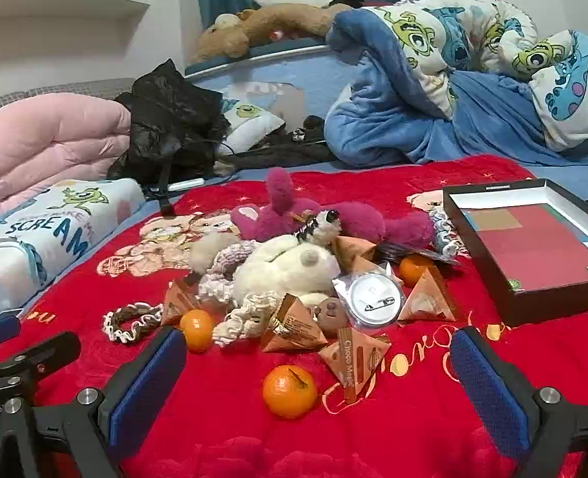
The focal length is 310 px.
> camera distance: the spot at pixel (545, 118) less than the spot at pixel (171, 311)?
A: No
B: Yes
A
> camera distance: the spot at pixel (258, 151) less than the spot at pixel (271, 136)?
A: No
B: Yes
B
> camera distance: the spot at pixel (290, 359) less than the spot at pixel (87, 189)?
A: Yes
B: No
A
> what depth is the spot at pixel (575, 223) at
A: 68.8 cm
B: 15.3 cm
C: 32.4 cm
C
